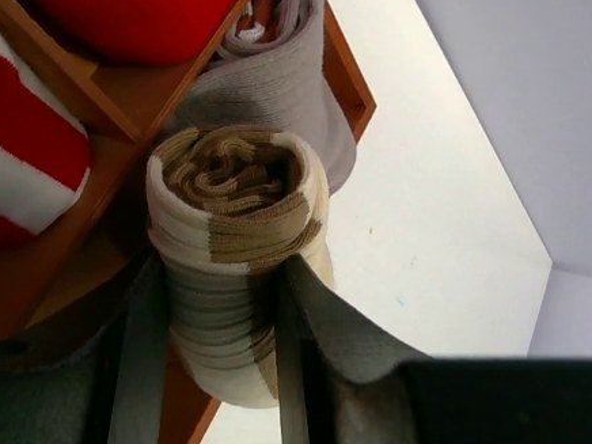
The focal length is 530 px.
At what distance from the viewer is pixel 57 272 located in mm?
129

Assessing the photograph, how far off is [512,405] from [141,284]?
8.2cm

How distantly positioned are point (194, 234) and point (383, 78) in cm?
23.2

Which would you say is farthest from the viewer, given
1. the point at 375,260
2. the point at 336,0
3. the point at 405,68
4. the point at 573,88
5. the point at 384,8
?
the point at 573,88

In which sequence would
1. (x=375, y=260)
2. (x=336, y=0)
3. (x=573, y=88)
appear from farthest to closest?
(x=573, y=88)
(x=375, y=260)
(x=336, y=0)

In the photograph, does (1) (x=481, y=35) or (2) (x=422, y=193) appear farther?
(2) (x=422, y=193)

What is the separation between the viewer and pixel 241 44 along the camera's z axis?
15.2 centimetres

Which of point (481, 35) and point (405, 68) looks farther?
point (481, 35)

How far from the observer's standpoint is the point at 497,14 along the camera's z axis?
0.343m

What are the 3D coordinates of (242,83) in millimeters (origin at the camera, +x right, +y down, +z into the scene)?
(-16, -40, 151)

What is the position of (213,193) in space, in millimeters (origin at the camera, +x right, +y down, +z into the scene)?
(-19, -7, 124)

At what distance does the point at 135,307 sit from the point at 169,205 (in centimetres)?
2.7

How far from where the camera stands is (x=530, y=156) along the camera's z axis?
0.528m

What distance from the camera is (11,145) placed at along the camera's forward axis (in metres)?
0.117

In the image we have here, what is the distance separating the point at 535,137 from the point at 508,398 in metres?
0.503

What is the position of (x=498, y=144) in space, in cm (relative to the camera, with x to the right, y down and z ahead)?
(19.4, -7.5, 52.5)

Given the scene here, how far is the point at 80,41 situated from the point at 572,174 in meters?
0.512

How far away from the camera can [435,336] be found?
495mm

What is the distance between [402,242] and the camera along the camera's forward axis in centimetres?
39.4

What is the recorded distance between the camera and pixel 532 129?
47.5 cm

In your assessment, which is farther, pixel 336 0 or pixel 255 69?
pixel 336 0

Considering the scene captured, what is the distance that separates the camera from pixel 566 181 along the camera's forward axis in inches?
21.93

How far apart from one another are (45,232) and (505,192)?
519mm
